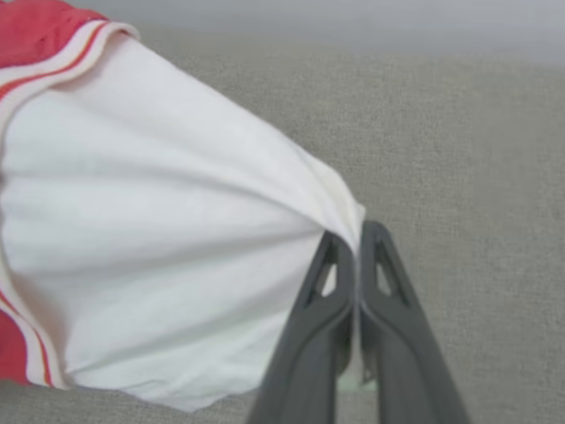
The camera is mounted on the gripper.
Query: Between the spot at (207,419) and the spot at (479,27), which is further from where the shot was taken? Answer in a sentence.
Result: Of the spot at (479,27) and the spot at (207,419), the more remote from the camera is the spot at (479,27).
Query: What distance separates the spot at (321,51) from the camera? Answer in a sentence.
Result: The photo places the spot at (321,51) at a depth of 381 millimetres.
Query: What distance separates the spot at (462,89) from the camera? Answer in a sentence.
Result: In this image, the depth of the spot at (462,89) is roughly 347 millimetres.
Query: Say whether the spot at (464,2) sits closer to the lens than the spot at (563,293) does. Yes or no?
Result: no
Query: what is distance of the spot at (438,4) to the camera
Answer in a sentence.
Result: The spot at (438,4) lies at roughly 491 millimetres from the camera.
